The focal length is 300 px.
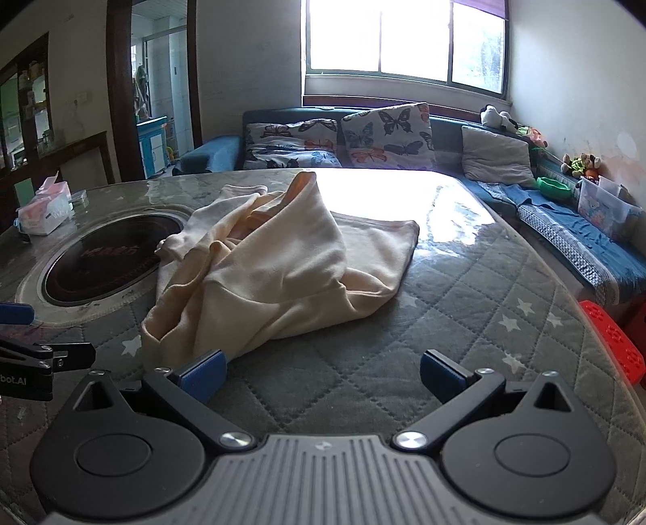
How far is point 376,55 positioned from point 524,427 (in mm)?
3067

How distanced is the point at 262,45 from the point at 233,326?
2.227m

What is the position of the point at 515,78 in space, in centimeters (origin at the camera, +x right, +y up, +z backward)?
(190.2, 201.7, -201.4)

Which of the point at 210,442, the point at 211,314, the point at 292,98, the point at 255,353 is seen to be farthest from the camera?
the point at 292,98

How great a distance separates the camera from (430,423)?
0.202 ft

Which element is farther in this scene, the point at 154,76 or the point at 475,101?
the point at 154,76

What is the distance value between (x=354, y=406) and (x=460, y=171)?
215.0cm

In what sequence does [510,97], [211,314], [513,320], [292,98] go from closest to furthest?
[211,314]
[513,320]
[292,98]
[510,97]

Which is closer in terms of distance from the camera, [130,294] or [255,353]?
[255,353]

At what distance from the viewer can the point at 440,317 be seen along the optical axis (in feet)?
0.827

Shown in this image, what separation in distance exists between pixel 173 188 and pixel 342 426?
57.6 cm

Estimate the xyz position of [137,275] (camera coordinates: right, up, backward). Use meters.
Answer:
(-0.221, 0.007, -0.308)

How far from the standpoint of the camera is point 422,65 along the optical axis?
2220mm

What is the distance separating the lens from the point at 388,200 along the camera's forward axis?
474 millimetres

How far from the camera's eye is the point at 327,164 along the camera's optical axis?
1694 millimetres

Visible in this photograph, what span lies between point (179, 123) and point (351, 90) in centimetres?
275.1

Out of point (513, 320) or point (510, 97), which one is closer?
point (513, 320)

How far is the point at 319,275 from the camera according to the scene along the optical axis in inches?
10.03

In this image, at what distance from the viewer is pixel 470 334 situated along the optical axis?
0.233 m

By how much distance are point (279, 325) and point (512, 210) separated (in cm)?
171.4

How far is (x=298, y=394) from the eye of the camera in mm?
190

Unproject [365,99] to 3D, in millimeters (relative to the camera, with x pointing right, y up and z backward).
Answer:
(347, 1494, -2143)

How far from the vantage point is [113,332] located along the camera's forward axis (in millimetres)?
230
